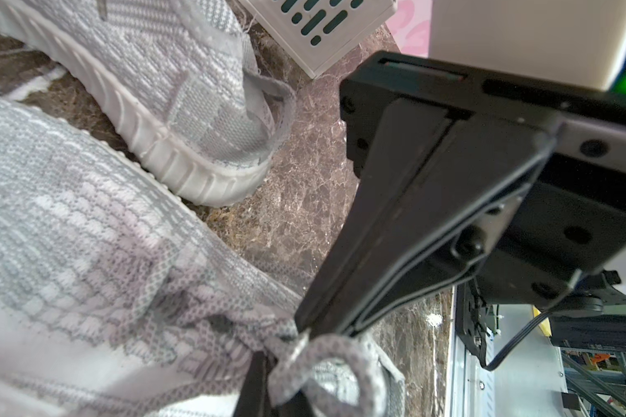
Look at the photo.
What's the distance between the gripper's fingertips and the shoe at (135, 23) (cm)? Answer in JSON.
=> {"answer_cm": 13}
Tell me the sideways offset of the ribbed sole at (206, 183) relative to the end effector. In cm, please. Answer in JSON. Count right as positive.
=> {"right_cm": -3}
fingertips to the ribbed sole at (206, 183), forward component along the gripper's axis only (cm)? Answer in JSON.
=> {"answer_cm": 7}
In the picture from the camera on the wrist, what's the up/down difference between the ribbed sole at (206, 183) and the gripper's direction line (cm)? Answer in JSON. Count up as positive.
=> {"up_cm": 3}
